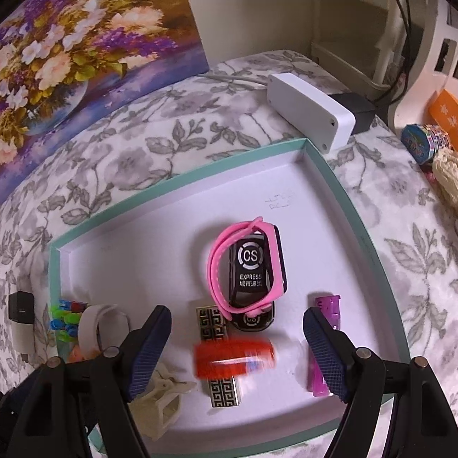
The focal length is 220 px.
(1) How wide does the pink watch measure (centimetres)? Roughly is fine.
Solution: 5
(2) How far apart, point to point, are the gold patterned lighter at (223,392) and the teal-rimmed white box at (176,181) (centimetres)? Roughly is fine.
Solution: 17
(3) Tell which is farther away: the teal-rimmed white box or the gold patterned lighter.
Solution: teal-rimmed white box
